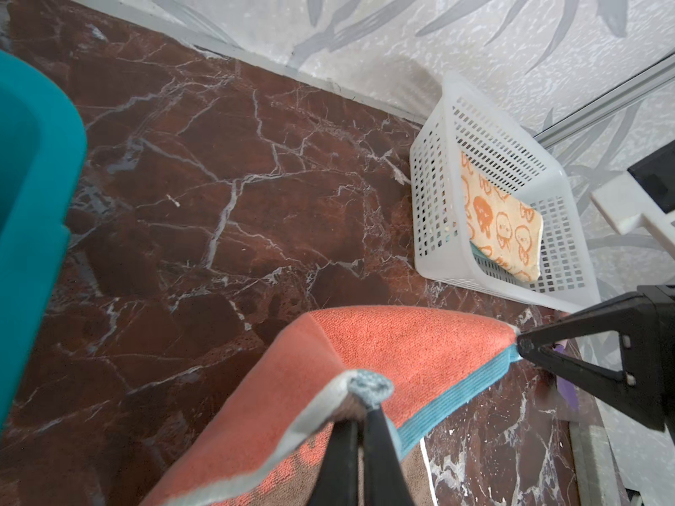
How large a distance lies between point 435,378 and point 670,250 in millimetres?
147

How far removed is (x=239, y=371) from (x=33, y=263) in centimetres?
14.9

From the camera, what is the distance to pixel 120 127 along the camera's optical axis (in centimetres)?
23.9

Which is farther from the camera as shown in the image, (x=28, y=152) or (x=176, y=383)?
(x=176, y=383)

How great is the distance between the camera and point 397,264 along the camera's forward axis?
0.354 metres

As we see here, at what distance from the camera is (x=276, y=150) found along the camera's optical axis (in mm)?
306

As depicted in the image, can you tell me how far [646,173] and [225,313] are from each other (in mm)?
291

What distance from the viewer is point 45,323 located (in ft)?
0.618

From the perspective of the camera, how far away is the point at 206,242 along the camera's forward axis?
247 mm

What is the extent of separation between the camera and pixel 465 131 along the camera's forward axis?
1.338 ft

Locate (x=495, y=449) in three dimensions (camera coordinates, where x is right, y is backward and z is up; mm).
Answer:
(208, -355, -240)

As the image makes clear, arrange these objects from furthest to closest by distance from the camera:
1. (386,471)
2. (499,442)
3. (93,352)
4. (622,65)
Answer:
(622,65) > (499,442) > (93,352) > (386,471)

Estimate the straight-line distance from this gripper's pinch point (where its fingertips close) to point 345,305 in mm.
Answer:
204

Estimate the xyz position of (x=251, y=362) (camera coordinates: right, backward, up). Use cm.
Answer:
(-6.9, -23.8, -8.3)

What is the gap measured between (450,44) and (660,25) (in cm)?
35.7

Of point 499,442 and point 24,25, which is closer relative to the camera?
point 24,25

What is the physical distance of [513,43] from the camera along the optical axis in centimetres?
39.7

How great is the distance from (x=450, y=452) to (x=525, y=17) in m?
0.528

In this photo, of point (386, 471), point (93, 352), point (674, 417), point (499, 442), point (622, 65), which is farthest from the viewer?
point (622, 65)

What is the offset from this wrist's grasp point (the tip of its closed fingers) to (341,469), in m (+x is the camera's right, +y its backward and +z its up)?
(-0.007, 0.029, 0.004)

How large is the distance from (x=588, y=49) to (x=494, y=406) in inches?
21.53

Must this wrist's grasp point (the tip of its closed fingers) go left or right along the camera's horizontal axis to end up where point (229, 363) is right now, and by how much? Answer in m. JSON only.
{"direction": "left", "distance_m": 0.091}

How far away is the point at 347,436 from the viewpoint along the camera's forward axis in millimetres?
75

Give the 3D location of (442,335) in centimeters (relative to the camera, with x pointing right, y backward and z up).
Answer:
(7.9, -20.5, -5.7)

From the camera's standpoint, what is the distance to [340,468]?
66 mm

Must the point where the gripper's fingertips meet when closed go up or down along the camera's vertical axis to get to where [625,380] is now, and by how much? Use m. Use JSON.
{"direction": "down", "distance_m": 0.022}

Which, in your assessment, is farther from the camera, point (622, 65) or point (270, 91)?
point (622, 65)
